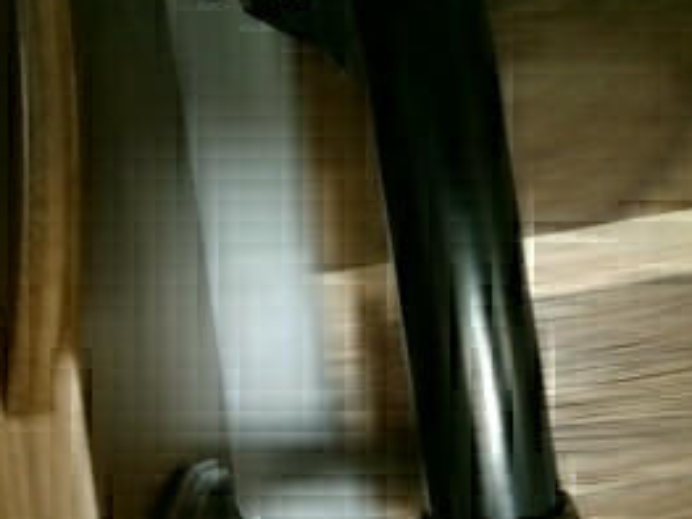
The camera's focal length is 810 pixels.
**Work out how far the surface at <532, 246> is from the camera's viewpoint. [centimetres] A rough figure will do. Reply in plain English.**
The camera sees the surface at <532, 246> at a depth of 19 centimetres.

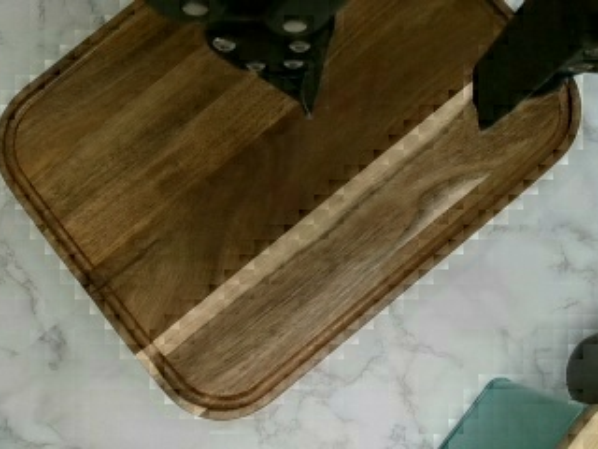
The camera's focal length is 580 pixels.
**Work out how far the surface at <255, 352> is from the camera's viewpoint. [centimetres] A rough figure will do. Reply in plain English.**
The camera sees the surface at <255, 352> at a depth of 43 centimetres.

